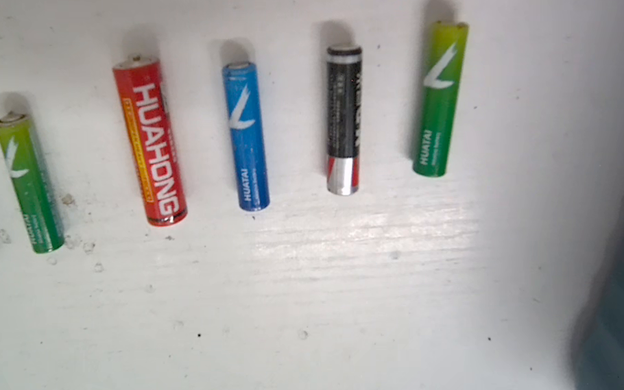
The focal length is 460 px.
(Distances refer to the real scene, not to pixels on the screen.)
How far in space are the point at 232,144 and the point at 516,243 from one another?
105 millimetres

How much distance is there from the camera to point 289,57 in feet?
0.444

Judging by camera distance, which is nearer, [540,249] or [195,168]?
[195,168]

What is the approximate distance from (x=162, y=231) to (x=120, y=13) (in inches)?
2.68

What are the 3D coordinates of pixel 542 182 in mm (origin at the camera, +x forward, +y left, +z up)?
(163, -75, 4)

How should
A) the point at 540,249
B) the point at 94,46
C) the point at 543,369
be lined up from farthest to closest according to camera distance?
the point at 543,369 > the point at 540,249 > the point at 94,46

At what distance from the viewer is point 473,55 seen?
14.1 centimetres

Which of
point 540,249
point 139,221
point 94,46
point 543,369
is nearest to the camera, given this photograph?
point 94,46

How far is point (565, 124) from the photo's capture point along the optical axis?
15.4 cm

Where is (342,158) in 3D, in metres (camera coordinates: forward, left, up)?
(0.142, -0.008, 0.011)

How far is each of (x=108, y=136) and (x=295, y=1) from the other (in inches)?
2.75

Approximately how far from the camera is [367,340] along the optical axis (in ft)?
0.606

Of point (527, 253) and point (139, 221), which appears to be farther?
point (527, 253)

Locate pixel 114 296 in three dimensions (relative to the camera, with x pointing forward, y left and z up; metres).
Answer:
(0.165, 0.073, -0.035)

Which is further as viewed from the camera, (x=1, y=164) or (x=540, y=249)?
(x=540, y=249)

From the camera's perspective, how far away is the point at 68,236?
0.153 meters

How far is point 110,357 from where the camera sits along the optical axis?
177mm

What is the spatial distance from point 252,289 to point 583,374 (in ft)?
0.420

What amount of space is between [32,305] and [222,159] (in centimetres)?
9.1

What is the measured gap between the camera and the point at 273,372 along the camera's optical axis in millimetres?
188

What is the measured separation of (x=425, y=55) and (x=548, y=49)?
0.036 metres

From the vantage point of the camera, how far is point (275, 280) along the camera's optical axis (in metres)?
0.169

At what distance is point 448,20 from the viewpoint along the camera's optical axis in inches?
5.36
